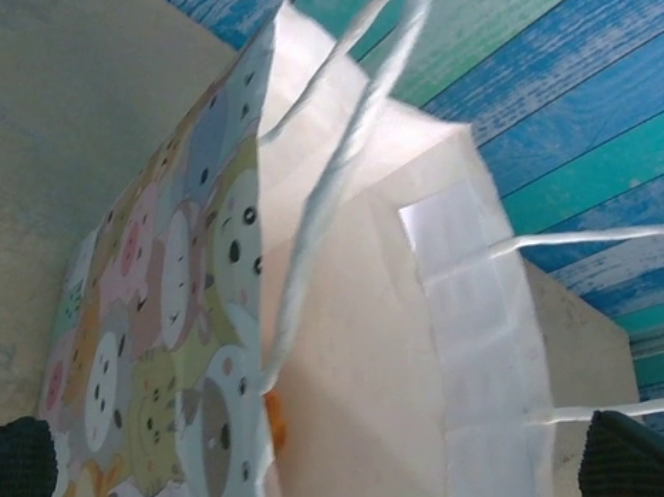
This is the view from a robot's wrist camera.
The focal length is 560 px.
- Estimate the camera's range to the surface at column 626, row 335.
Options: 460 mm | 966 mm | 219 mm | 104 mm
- 966 mm
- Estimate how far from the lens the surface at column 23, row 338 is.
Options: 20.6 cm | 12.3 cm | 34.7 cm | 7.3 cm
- 34.7 cm
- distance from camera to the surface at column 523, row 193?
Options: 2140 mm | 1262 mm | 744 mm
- 744 mm
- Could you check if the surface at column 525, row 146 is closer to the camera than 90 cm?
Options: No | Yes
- Yes
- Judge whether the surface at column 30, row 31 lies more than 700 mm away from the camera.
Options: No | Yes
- No
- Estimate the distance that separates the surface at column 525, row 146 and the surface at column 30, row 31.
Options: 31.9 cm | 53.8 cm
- 53.8 cm
